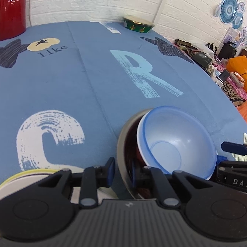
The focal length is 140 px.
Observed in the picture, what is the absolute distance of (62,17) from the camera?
478mm

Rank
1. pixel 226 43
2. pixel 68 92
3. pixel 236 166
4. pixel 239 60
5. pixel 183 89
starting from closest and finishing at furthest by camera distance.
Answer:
pixel 236 166 → pixel 68 92 → pixel 183 89 → pixel 239 60 → pixel 226 43

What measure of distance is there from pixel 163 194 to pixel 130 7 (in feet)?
2.66

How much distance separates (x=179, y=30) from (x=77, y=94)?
0.93m

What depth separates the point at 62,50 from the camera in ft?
1.04

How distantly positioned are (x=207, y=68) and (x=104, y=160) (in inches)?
33.75

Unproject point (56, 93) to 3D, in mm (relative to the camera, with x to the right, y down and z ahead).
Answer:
(-118, -52, 224)

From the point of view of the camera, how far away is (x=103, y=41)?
15.54 inches

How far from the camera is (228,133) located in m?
0.28

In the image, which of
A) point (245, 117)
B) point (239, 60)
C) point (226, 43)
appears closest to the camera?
point (245, 117)

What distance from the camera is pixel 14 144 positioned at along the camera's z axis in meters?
0.15

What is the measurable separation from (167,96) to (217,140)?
5.72 inches

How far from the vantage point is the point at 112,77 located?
0.930ft

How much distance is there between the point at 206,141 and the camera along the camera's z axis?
16.7cm

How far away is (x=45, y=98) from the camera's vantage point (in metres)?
0.21

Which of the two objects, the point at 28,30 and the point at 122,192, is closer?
the point at 122,192

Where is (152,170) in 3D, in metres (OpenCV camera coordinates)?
(0.020, 0.033, 0.094)

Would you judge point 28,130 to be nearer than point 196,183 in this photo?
No

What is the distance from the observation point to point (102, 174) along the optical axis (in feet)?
0.33

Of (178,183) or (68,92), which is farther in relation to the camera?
(68,92)

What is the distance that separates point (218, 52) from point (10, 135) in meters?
1.62

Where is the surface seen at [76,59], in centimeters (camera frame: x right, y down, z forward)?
(-11.3, -15.3, 30.1)

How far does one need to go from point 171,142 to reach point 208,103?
22.0 centimetres
